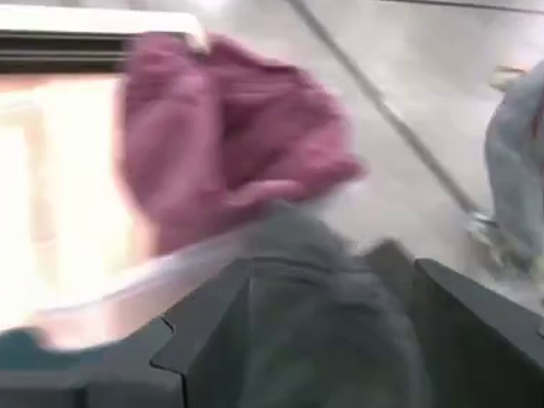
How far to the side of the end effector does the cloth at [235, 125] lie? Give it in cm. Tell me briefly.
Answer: 5.4 centimeters left, roughly.
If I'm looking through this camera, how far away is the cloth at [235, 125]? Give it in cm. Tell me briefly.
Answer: Somewhere near 36.5 centimeters.
